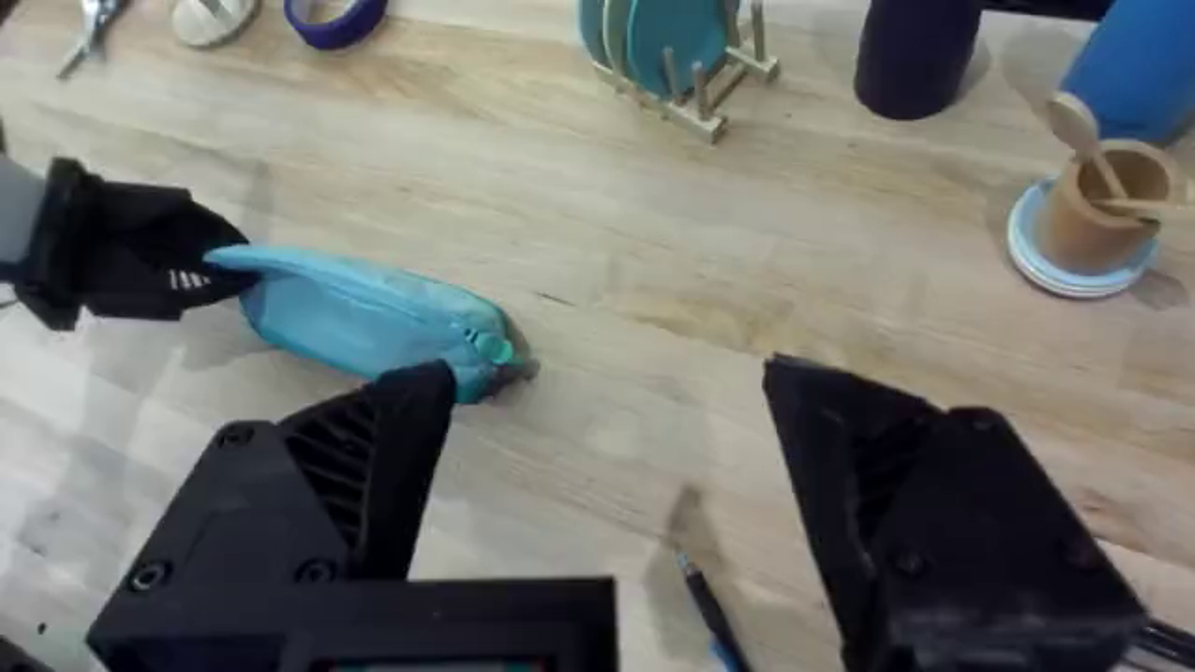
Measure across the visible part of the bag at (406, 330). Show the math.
True size ≈ 21.8 cm
Edge pixels: (251, 289), (535, 364)
Size in the image = √((535 − 251)² + (364 − 289)²) = 294 px
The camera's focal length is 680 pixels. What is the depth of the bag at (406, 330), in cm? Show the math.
Depth = focal length × true size ÷ size in the image = 680 × 21.8 ÷ 294 = 50.4 cm
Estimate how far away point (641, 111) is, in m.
0.553
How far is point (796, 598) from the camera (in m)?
0.403
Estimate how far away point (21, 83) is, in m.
0.756
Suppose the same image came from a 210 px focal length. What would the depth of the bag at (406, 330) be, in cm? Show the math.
Depth = focal length × true size ÷ size in the image = 210 × 21.8 ÷ 294 = 15.6 cm
